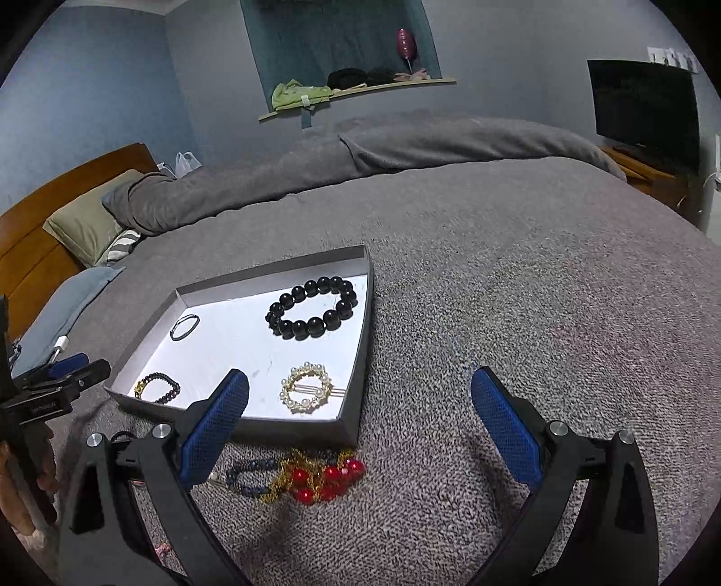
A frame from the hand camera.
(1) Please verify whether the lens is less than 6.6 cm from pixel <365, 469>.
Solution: no
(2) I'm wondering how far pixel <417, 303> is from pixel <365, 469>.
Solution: around 14.8 cm
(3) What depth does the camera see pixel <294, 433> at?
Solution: around 14.5 cm
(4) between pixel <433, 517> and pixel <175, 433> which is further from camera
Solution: pixel <433, 517>
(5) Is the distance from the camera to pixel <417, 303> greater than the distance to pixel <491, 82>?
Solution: no
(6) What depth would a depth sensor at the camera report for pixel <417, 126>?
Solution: around 63.6 cm
